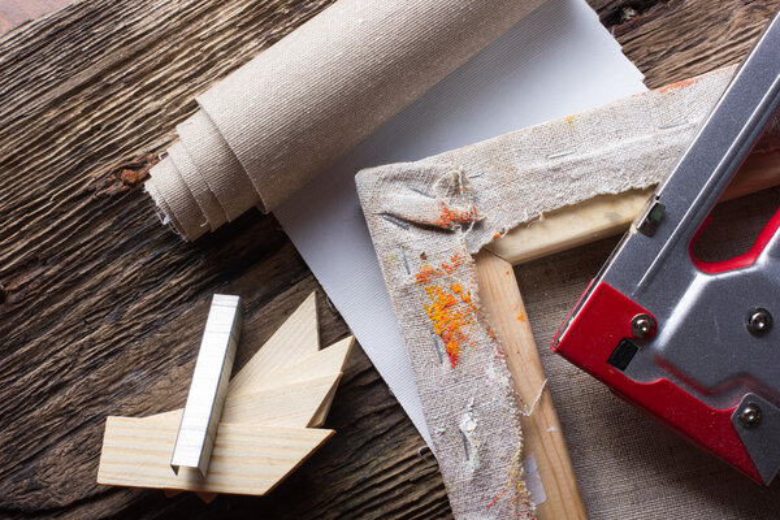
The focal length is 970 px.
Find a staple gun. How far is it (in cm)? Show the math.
Location: (697, 303)
Opposite edges: (681, 432), (775, 14)
Apparent size = sqrt((775 - 681)**2 + (432 - 14)**2) = 428 px
Physical size ~ 14.0 cm
Distance from the camera = focal length * physical size / apparent size = 970 * 14.0 / 428 = 31.7 cm
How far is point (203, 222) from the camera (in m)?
0.344
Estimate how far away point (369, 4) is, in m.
0.336
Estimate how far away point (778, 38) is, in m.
0.315
